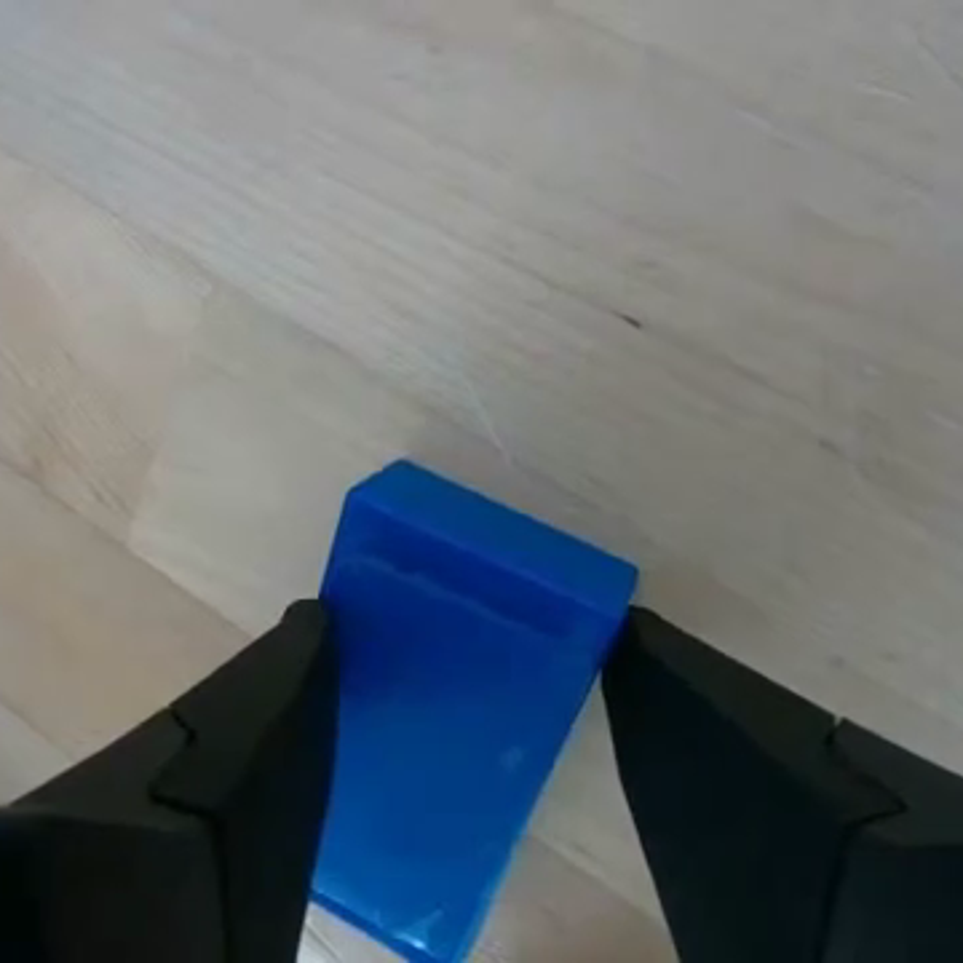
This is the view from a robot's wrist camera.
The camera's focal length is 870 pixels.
fingertip distance (the blue block @ 461,699) ... 0.016 m
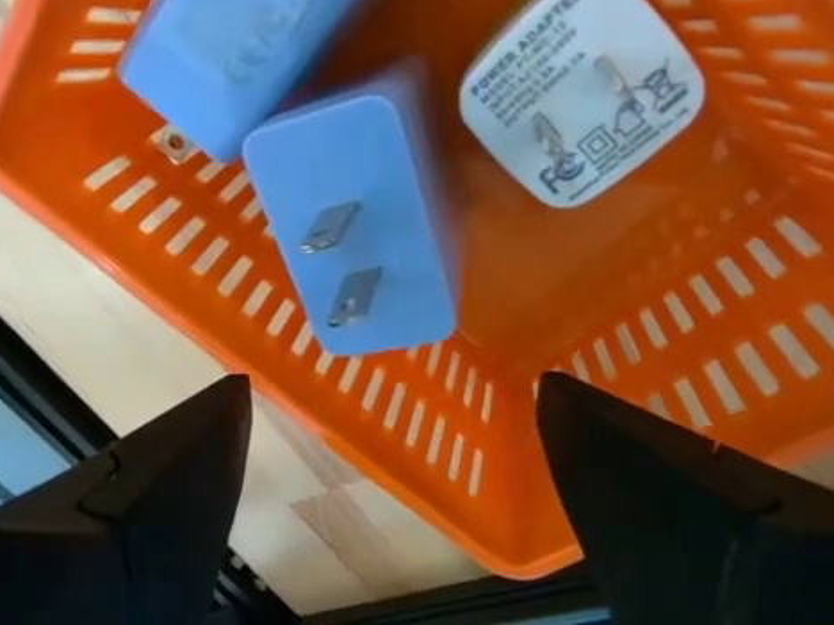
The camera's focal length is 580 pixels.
fingertip distance (the orange tray @ 635,323) ... 0.078 m
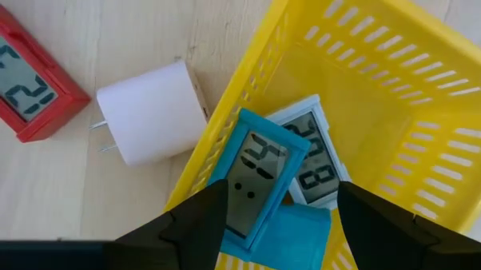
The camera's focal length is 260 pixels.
fingertip distance (the pale blue clock @ 315,163) ... 0.036 m
